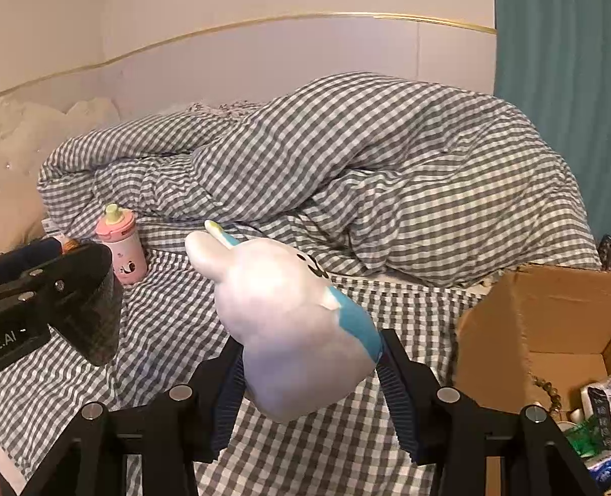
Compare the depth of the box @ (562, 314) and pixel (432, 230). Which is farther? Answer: pixel (432, 230)
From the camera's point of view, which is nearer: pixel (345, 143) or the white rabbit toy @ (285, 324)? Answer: the white rabbit toy @ (285, 324)
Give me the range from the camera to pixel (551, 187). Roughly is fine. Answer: 42 cm
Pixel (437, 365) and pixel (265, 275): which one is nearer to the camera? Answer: pixel (265, 275)
